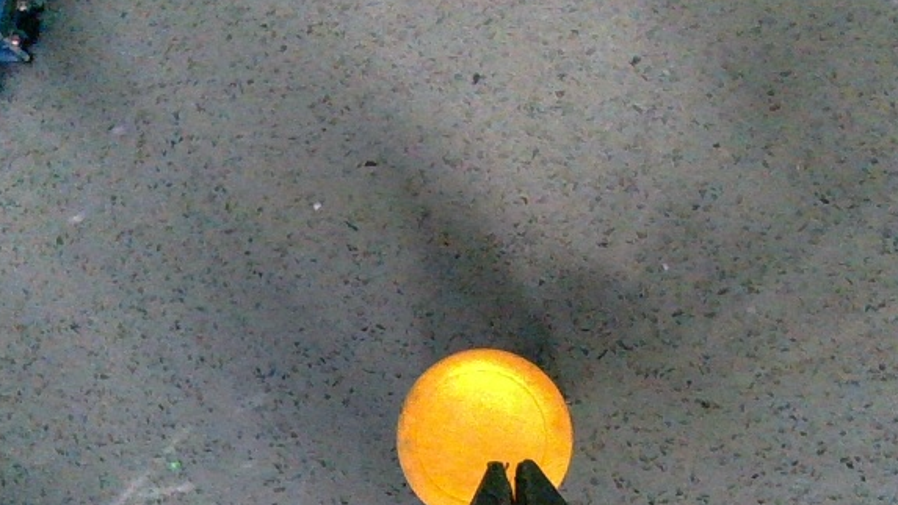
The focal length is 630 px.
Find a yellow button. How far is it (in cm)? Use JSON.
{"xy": [485, 406], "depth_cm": 13.4}
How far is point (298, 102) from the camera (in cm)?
24.2
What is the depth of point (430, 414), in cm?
13.6
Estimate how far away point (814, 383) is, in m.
0.194
